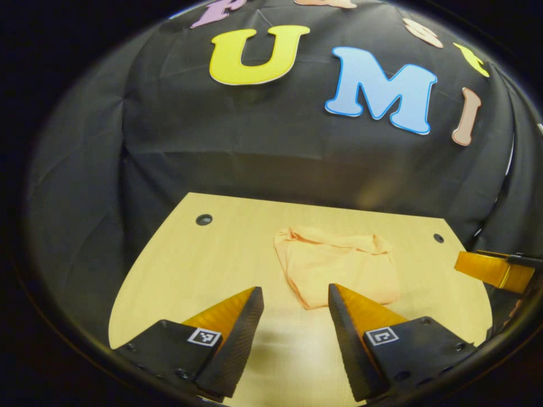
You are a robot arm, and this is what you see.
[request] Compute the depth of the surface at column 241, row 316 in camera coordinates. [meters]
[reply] 0.100
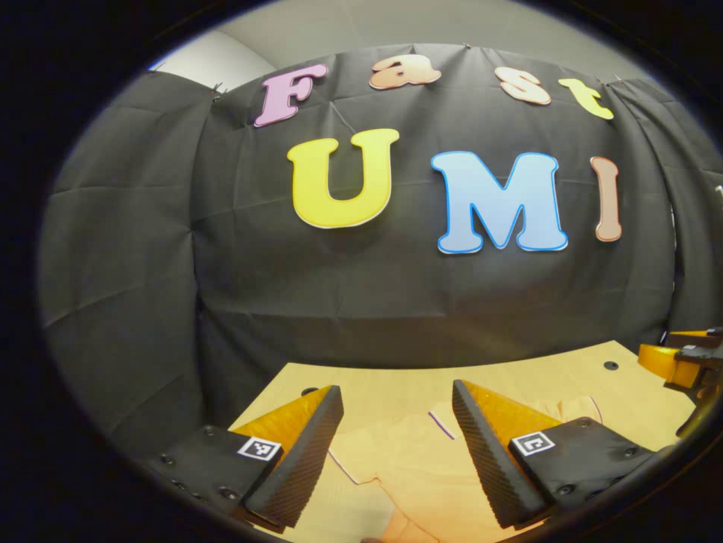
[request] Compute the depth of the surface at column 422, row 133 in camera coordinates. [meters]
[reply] 0.667
